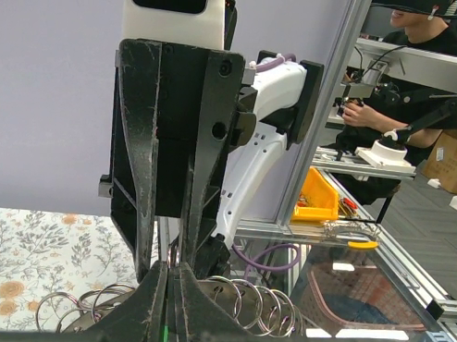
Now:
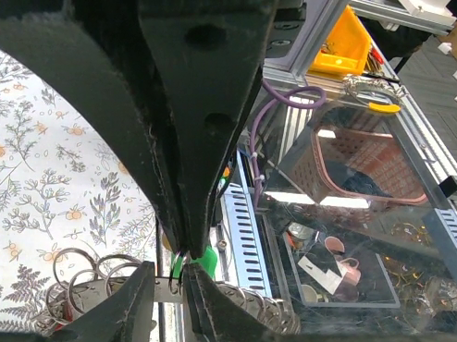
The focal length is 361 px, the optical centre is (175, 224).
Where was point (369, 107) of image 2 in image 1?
[349, 245]
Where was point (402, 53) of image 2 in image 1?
[384, 194]
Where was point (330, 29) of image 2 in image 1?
[300, 189]
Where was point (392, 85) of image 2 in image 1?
[369, 225]
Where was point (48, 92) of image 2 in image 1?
[77, 257]
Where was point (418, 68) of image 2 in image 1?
[414, 202]
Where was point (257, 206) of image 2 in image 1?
hidden
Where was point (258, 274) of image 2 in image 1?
out of view
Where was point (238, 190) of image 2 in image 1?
hidden
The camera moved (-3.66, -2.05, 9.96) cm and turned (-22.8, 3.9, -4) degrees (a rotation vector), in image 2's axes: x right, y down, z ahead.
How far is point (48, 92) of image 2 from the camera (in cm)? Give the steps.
Match in image 1: (77, 257)
Lens distortion: small
With the camera's turn undone = (77, 257) rotated by (22.8, -3.9, 4) degrees = (47, 100)
Disparity in y = 100 - 92 = 8 px, too small to triangulate
Depth by eye ≈ 52.0 cm
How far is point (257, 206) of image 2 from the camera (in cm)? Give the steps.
Match in image 1: hidden, so can't triangulate
Depth by eye ≈ 49.3 cm
